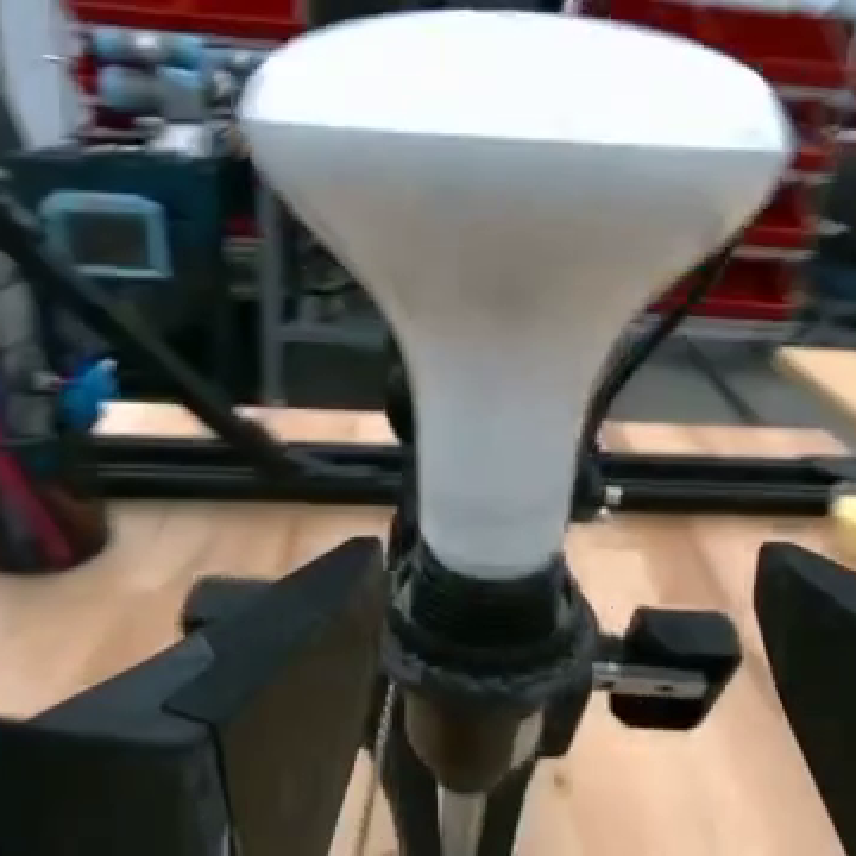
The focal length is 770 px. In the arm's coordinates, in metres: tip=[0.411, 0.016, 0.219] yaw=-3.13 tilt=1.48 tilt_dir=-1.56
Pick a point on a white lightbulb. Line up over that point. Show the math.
White lightbulb: pixel (521, 158)
Where the gripper would land: below the image
Error right in the image ≈ -0.011 m
Error up in the image ≈ 0.021 m
Image right, in the arm's axes = (cos(yaw), sin(yaw)) = (cos(-3.13), sin(-3.13)) = (-1.000, -0.012)
Image up, in the arm's axes = (-sin(yaw), cos(yaw)) = (0.012, -1.000)
Move = error right × image right + error up × image up = -0.011 × (-1.000, -0.012) + 0.021 × (0.012, -1.000) = (0.011, -0.021) m
Target = tip + move = (0.411, 0.016) + (0.011, -0.021) = (0.422, -0.005) m
Length of the move = √(0.011² + (-0.021)²) = 0.024 m
Lined up to begin with (within 0.02 m)? 0.024 ≥ 0.02, so no
